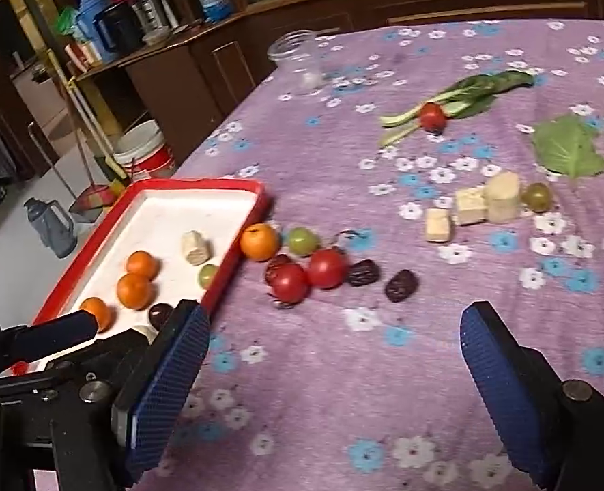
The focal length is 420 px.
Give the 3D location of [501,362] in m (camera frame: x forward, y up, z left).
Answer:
(0.088, -0.029, -0.046)

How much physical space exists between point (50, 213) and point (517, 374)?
7.824 ft

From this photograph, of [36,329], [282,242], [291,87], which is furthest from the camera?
[291,87]

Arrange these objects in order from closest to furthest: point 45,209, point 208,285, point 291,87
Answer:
point 208,285
point 291,87
point 45,209

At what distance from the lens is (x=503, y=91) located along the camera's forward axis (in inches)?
17.87

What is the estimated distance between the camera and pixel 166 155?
6.606 feet

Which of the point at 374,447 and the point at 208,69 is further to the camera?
the point at 208,69

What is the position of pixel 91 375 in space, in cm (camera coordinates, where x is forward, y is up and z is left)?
(16.0, -5.8, 9.1)

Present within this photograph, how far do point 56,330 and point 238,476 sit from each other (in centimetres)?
15.3

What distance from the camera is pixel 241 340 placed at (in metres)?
0.345

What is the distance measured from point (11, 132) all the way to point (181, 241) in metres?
3.646

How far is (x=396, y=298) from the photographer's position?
0.313m

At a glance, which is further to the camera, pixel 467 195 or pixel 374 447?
pixel 467 195

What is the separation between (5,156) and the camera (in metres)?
3.236

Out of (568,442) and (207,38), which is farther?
(207,38)

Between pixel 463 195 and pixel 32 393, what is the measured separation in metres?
0.323

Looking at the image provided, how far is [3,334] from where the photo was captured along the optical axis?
19.0 cm

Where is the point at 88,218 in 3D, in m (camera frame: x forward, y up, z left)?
(2.276, 0.131, 1.277)

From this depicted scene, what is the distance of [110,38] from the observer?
153.0 centimetres

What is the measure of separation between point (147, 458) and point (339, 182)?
390mm

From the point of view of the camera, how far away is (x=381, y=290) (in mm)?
329

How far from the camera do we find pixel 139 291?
389 millimetres

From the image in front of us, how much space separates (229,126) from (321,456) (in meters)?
0.496
